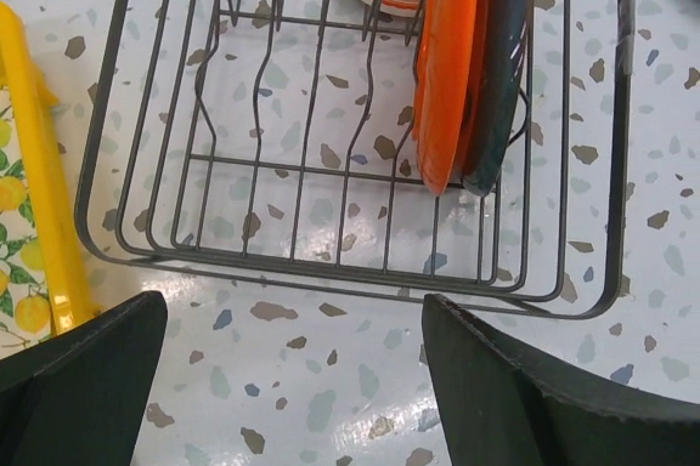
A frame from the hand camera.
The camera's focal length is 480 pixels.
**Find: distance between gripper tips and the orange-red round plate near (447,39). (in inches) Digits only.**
5.4

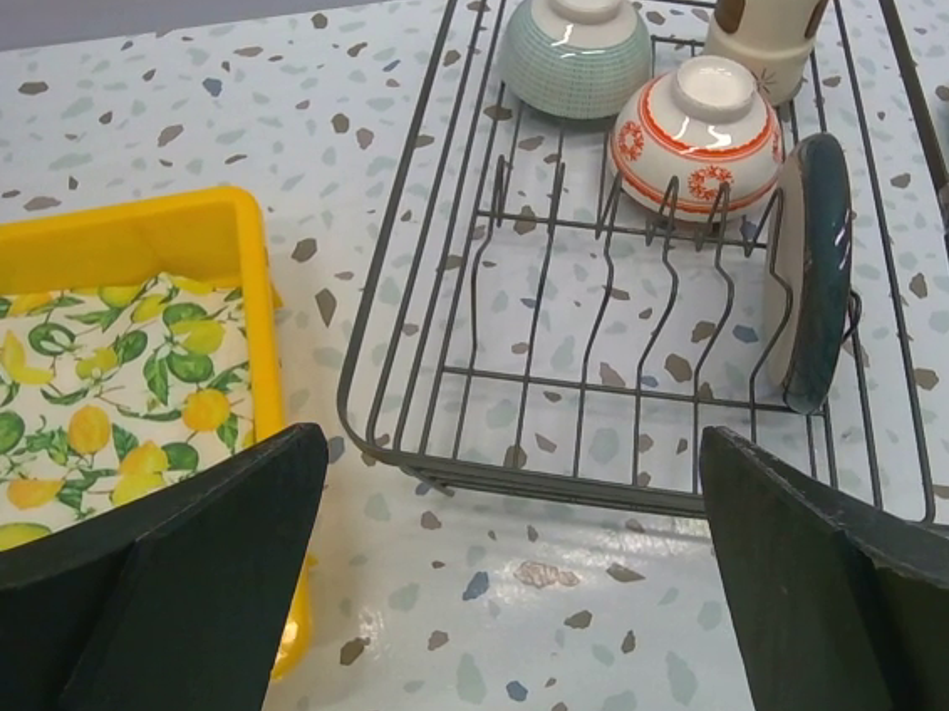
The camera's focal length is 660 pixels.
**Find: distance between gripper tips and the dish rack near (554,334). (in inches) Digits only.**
9.5

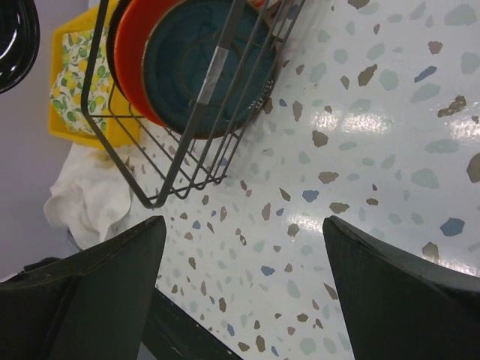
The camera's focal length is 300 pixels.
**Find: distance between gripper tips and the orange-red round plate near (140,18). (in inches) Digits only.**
8.2

